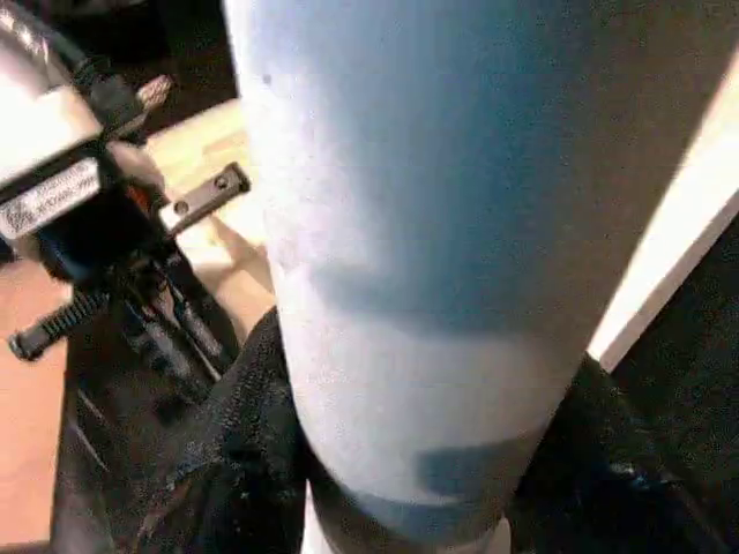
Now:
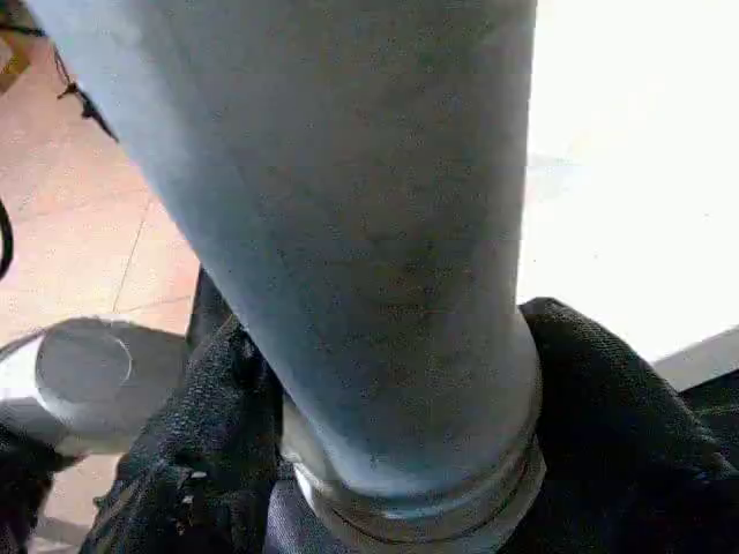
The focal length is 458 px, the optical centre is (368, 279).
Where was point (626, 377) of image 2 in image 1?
on the gripper
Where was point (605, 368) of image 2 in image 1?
on the gripper
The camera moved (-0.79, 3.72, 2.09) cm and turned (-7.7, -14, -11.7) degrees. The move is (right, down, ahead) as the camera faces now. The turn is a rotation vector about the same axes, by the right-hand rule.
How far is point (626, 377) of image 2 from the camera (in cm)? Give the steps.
In image 1: it moves with the camera, so can't triangulate
Estimated depth ≈ 7.2 cm
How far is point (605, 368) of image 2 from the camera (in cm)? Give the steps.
In image 1: it moves with the camera, so can't triangulate
Estimated depth ≈ 7.4 cm
